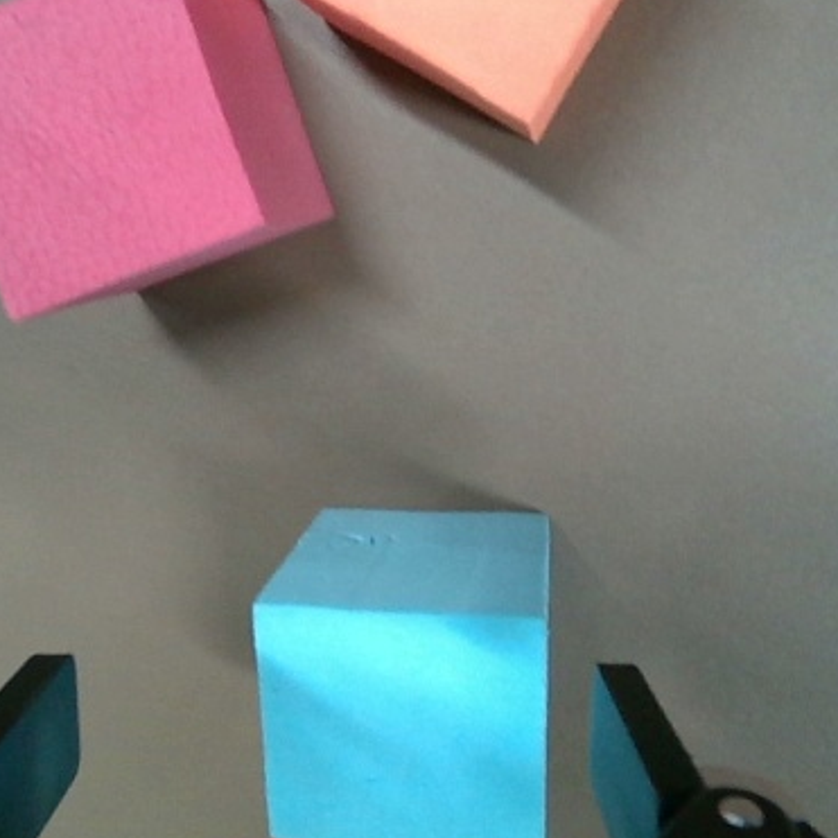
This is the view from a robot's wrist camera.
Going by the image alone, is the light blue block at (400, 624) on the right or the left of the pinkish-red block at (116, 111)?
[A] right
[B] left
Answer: A
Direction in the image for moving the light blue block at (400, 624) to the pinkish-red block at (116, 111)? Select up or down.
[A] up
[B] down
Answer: A
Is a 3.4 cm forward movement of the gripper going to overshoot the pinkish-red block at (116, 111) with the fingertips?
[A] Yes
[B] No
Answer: A
